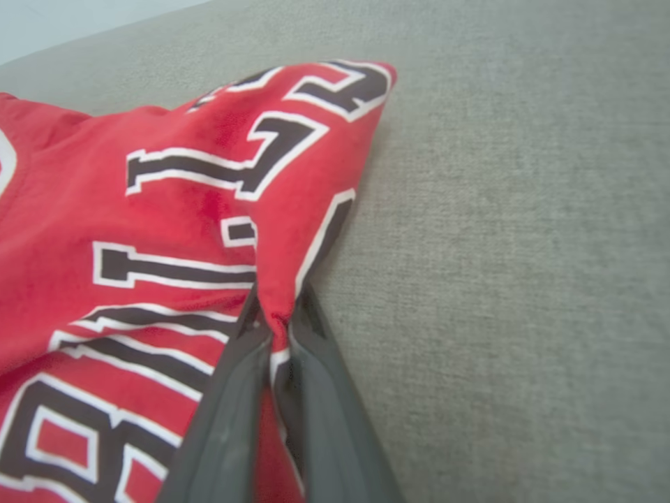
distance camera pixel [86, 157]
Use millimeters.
110 millimeters.
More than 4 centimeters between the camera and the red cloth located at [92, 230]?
Yep.
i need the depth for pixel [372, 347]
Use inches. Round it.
3 inches.
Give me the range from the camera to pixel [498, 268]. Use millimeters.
91 millimeters.
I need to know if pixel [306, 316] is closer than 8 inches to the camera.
Yep.
